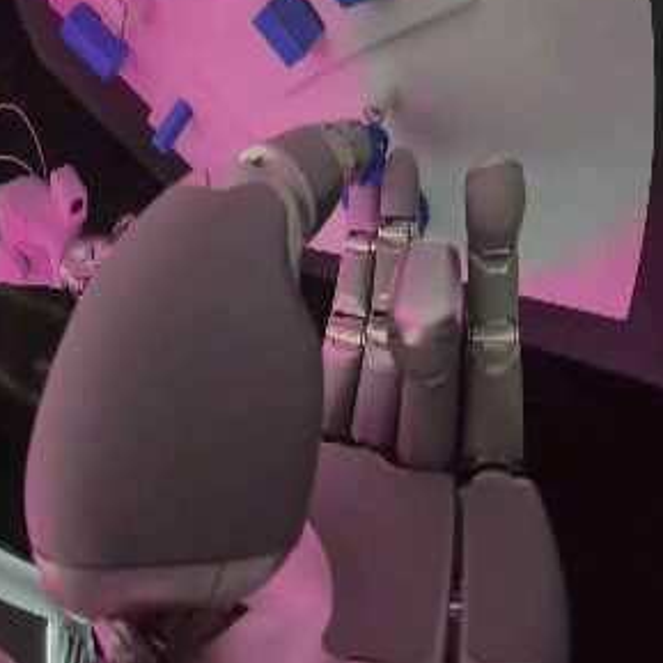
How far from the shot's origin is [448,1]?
0.227ft

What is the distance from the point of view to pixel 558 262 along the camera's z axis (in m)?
0.147

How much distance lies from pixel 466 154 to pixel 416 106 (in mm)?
30

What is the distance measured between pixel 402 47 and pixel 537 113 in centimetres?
5.6

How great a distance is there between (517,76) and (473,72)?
1.6 centimetres

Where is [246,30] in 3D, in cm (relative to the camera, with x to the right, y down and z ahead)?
(-4.0, -11.9, 11.9)

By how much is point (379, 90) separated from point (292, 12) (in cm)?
4.8

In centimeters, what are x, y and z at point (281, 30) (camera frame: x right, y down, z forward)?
(-1.6, -8.7, 8.9)

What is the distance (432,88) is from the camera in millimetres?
106

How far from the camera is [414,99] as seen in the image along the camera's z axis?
115 millimetres

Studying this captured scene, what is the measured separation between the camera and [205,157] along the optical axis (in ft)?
0.913

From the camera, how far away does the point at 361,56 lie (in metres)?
0.108

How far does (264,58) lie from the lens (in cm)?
13.1

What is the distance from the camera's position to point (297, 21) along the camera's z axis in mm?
90

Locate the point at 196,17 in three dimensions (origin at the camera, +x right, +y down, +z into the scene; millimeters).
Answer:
(-74, -140, 125)

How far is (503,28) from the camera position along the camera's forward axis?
73 mm
